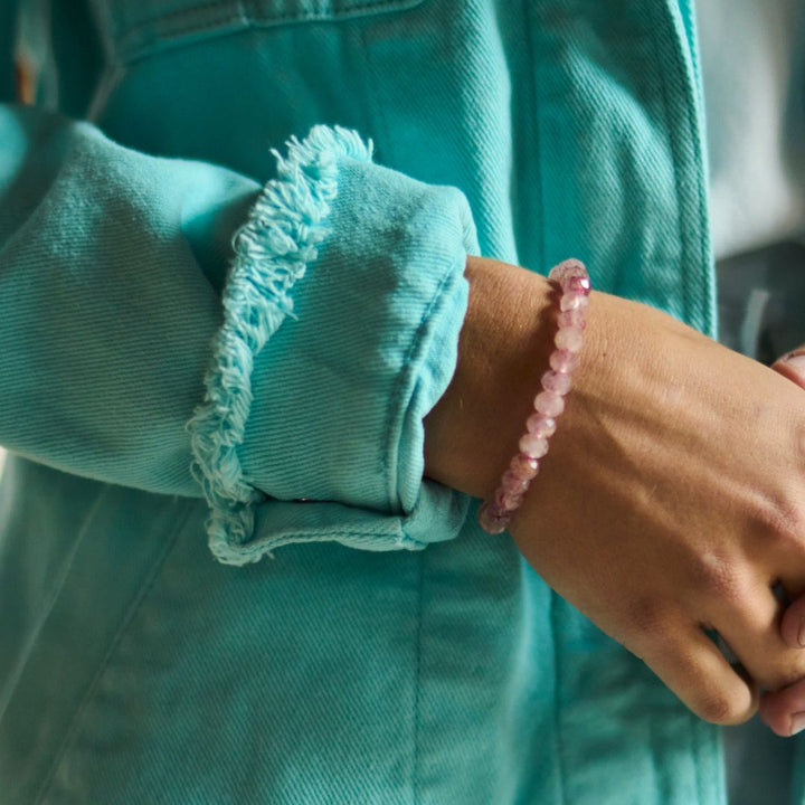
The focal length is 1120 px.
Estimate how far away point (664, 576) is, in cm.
28.7
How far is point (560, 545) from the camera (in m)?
0.294
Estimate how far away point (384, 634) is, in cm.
31.1
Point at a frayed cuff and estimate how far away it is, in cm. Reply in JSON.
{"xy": [257, 321], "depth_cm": 27.4}
